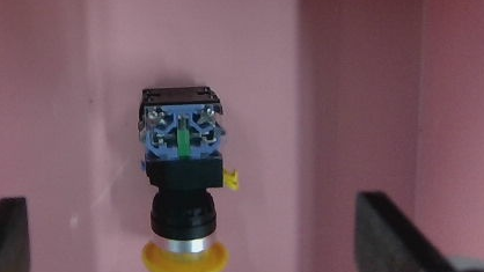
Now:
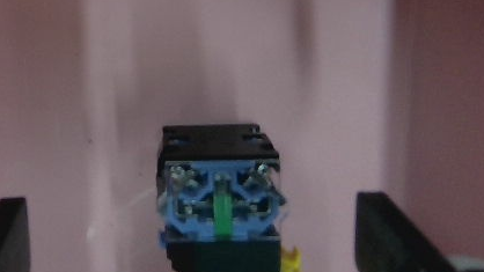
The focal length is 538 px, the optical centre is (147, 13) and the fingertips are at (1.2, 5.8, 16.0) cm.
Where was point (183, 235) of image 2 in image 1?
[157, 157]
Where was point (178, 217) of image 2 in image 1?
[154, 144]
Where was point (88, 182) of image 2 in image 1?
[90, 129]
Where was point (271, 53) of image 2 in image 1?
[216, 38]
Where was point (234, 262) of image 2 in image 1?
[192, 174]
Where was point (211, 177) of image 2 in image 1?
[175, 117]
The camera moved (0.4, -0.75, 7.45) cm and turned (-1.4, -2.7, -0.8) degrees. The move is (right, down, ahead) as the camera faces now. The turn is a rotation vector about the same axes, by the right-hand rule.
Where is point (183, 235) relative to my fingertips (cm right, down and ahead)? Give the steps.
Same point in image 1: (157, 157)
Lens distortion: small
Without the rotation = (157, 157) rotated by (1.4, 2.7, 0.8) degrees = (180, 144)
Shift in y = 144 - 235 = -91 px
Pixels from centre = 144 - 13 = 131 px
Depth = (focal length · move down - pixels from centre · move ahead) / shift = (538 · (-0.75) - 131 · 7.45) / (-91) = (-403.5 - 975.95) / (-91) = -1379.45 / (-91) = 15.2 cm
Right of the camera = (x - centre x) · depth / focal length = (183 - 147) · 15.2 / 538 = 1.0 cm
Down from the camera = (y - centre y) · depth / focal length = (235 - 13) · 15.2 / 538 = 6.3 cm
Offset = (right, down, depth) - fingertips = (1.0, 6.3, 15.2) - (1.2, 5.8, 16.0) = (-0.2, 0.5, -0.8) cm
Between the fingers? yes
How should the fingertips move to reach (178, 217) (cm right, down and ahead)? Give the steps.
Same point in image 1: (154, 144)
Lens distortion: small
Without the rotation = (154, 144) rotated by (1.4, 2.7, 0.8) degrees = (178, 131)
Shift in y = 131 - 217 = -86 px
Pixels from centre = 131 - 13 = 118 px
Depth = (focal length · move down - pixels from centre · move ahead) / shift = (538 · (-0.75) - 118 · 7.45) / (-86) = (-403.5 - 879.1) / (-86) = -1282.6 / (-86) = 14.9 cm
Right of the camera = (x - centre x) · depth / focal length = (178 - 147) · 14.9 / 538 = 0.9 cm
Down from the camera = (y - centre y) · depth / focal length = (217 - 13) · 14.9 / 538 = 5.6 cm
Offset = (right, down, depth) - fingertips = (0.9, 5.6, 14.9) - (1.2, 5.8, 16.0) = (-0.3, -0.2, -1.1) cm
Between the fingers? yes
